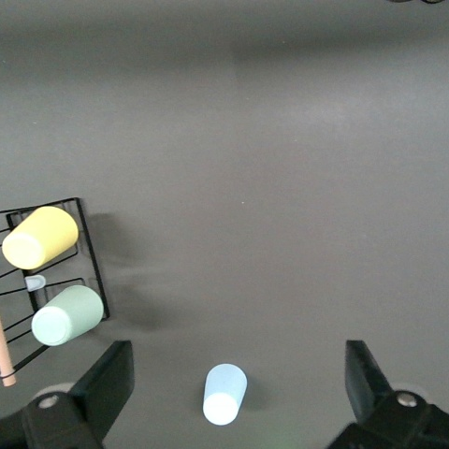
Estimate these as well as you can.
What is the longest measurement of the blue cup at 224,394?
~10.3cm

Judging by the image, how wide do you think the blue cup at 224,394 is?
~6.8cm

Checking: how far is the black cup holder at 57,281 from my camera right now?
~65.8cm

